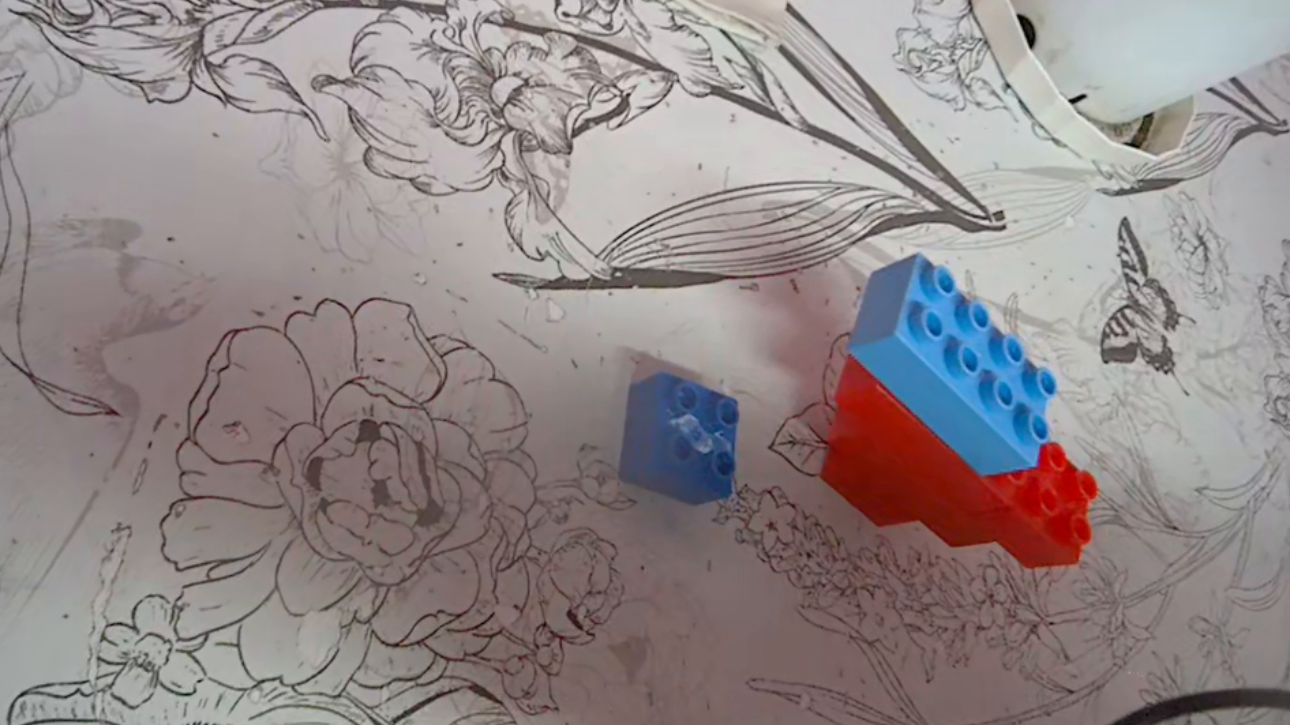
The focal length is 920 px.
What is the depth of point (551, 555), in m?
0.280
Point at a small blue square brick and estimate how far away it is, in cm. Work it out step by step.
Pixel: (683, 423)
Edges: (623, 429), (735, 446)
Apparent span = √((735 − 623)² + (446 − 429)²) = 113 px
Actual span ≈ 3.6 cm
Depth = focal length × actual span ÷ apparent span = 920 × 3.6 ÷ 113 = 29.3 cm
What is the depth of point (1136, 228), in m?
0.491
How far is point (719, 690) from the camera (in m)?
0.293
